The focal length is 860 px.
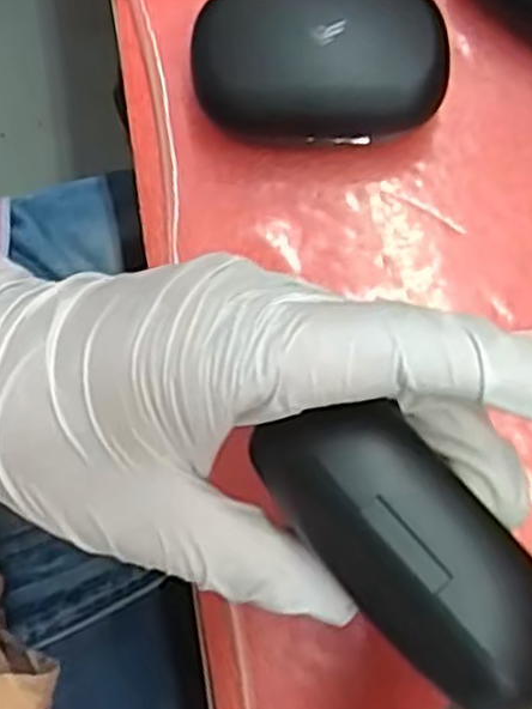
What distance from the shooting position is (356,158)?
30.4 centimetres

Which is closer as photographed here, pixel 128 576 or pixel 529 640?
pixel 529 640

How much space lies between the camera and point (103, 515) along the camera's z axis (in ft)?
0.64

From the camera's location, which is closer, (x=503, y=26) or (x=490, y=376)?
(x=490, y=376)

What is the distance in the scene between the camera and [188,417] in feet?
0.59

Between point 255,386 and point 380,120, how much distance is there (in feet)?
0.47

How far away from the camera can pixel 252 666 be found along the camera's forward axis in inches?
10.94

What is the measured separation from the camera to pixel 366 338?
16.8 centimetres

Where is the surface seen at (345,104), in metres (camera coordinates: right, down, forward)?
(0.026, -0.083, 0.279)

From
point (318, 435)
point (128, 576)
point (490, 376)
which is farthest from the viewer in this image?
point (128, 576)

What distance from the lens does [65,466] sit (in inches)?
7.53

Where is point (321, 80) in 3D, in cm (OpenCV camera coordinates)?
(1.8, -9.0, 27.5)

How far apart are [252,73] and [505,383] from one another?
0.514 ft

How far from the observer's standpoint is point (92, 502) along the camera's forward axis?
193 mm

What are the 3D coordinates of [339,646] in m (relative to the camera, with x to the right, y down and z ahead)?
(0.023, 0.091, 0.277)

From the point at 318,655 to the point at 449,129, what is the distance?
0.605 ft

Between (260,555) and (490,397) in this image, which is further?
(260,555)

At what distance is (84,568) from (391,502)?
192mm

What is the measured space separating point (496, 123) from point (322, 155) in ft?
0.21

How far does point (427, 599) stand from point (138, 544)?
65mm

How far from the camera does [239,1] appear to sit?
0.28 meters

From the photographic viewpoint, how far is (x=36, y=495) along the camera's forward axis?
19.5 cm

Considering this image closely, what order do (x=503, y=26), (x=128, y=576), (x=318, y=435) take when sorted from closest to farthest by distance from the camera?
(x=318, y=435)
(x=503, y=26)
(x=128, y=576)
